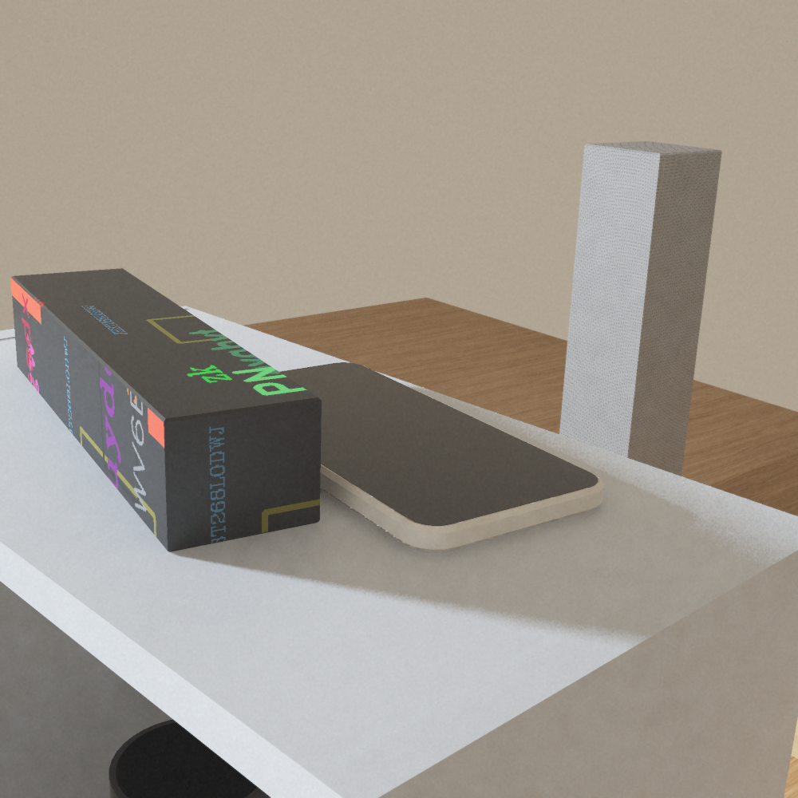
Of the two, the box located at 170,408 and the phone located at 433,464, the farther is the phone.
The distance from the box located at 170,408 to the phone located at 433,464 is 94 mm.
Point 353,689 is at a depth of 252 mm.
Seen from the camera, point 748,577 lies at a depth of 311 mm.
